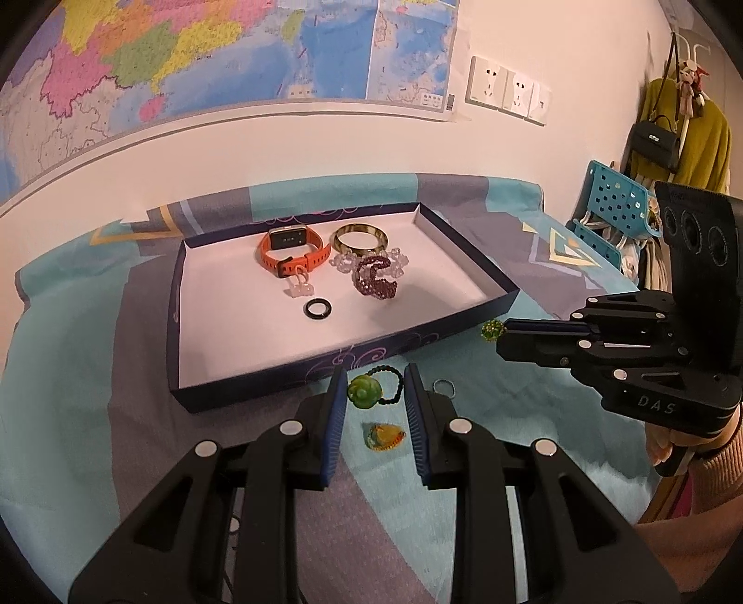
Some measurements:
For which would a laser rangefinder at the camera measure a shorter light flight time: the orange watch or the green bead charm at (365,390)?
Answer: the green bead charm
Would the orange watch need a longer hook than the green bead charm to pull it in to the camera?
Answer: yes
